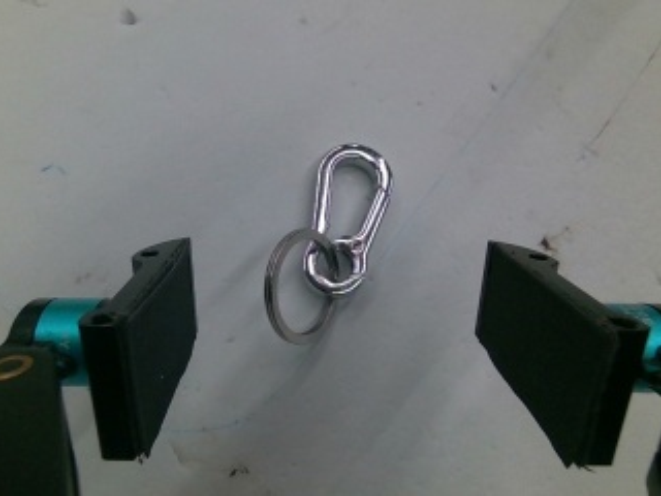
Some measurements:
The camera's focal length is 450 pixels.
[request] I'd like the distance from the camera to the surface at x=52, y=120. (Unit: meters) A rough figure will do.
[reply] 0.13m
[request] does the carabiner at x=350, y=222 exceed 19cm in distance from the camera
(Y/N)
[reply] N
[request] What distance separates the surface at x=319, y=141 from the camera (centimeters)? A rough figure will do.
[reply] 14cm
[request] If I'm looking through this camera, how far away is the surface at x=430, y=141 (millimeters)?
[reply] 152mm
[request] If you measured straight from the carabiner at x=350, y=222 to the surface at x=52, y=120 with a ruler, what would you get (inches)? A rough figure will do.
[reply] 4in
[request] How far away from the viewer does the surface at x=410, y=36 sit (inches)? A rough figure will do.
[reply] 6in
